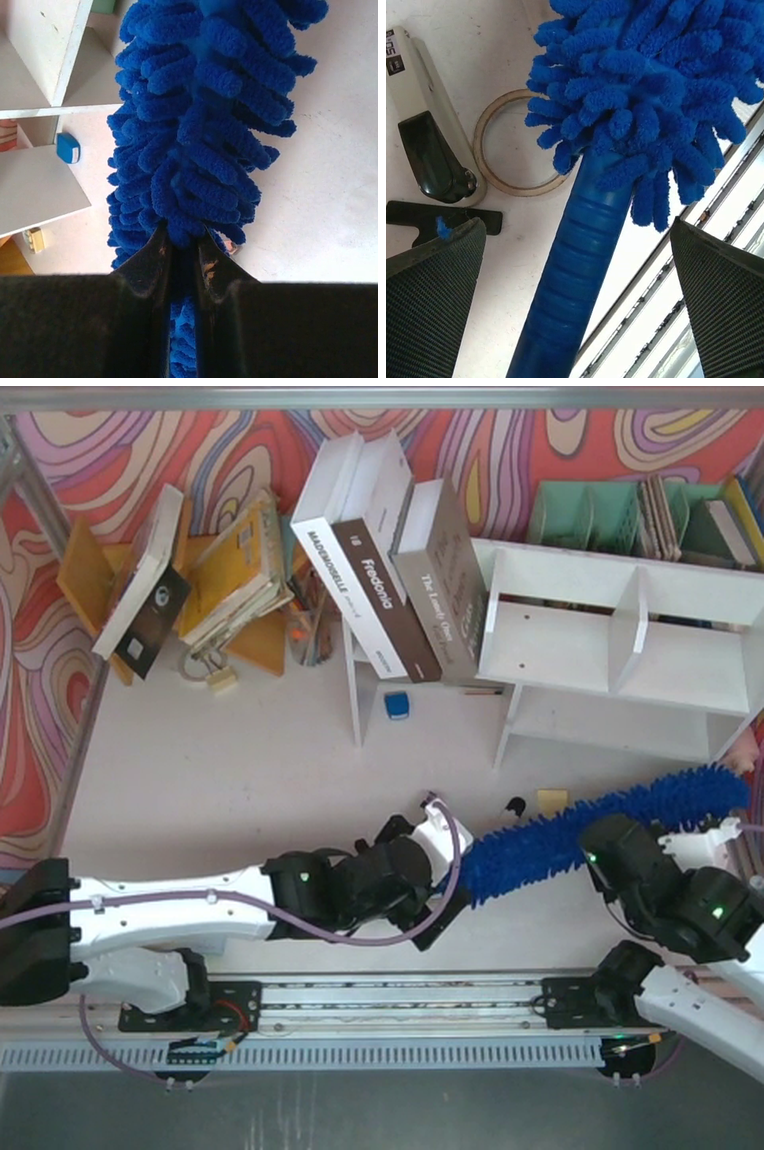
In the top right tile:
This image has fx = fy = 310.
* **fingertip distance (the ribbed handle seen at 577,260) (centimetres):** 3.9
